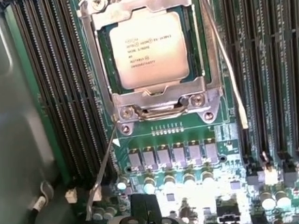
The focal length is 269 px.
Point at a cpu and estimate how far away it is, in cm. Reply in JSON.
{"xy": [150, 48], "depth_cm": 15.7}
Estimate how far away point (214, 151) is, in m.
0.172
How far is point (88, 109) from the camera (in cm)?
18.5
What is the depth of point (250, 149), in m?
0.168
